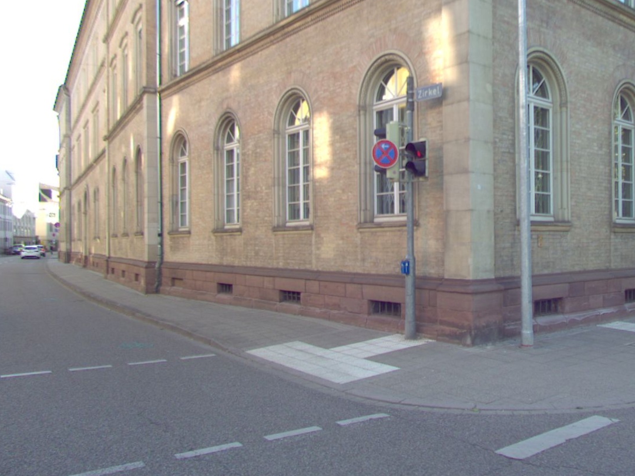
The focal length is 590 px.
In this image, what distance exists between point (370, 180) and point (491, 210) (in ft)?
8.68

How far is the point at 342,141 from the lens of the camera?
10.9 meters

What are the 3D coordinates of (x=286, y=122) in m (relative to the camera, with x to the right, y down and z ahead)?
(-0.64, -2.43, 12.84)

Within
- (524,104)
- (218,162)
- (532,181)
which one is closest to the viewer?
(524,104)

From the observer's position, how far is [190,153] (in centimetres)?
1663

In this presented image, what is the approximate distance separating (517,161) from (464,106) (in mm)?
1330

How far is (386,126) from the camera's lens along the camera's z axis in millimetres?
10603

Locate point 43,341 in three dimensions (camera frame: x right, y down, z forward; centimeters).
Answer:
(-451, 169, 1059)

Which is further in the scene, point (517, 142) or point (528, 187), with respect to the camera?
point (528, 187)

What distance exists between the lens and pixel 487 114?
8.37 m

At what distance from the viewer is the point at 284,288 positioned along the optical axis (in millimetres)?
12408

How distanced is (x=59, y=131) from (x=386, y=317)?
5632 centimetres

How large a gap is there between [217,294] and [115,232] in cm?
1236

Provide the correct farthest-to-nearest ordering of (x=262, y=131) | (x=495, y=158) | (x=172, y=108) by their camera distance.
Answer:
(x=172, y=108), (x=262, y=131), (x=495, y=158)

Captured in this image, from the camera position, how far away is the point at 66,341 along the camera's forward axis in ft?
34.9

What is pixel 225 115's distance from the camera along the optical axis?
585 inches

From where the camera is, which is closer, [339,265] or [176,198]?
[339,265]

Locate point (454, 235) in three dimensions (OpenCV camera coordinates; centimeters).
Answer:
(202, -4, 843)

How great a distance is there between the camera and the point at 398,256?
31.4 ft

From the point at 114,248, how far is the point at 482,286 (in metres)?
20.1

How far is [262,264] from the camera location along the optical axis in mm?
13357

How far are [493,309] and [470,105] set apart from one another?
2870mm

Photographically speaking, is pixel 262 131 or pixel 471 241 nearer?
pixel 471 241
